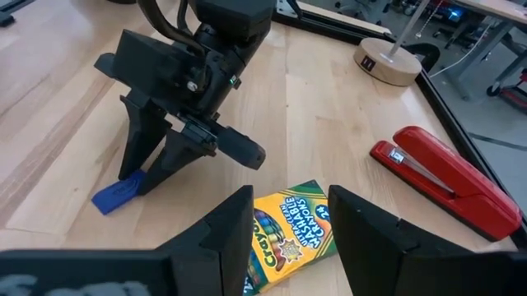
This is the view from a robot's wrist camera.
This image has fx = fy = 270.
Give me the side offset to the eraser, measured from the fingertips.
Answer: Left: 14.5 centimetres
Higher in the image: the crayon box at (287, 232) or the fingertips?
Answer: The fingertips
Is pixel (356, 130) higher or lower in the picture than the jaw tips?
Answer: Higher
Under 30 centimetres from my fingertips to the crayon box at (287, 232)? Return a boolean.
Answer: True
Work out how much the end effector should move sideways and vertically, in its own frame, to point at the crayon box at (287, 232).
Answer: Right: 0.9 centimetres; down: 9.7 centimetres
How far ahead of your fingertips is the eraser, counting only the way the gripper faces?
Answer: 11.6 centimetres
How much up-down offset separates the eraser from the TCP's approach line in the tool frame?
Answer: Down: 6.9 centimetres
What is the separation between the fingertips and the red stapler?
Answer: 30.3 centimetres
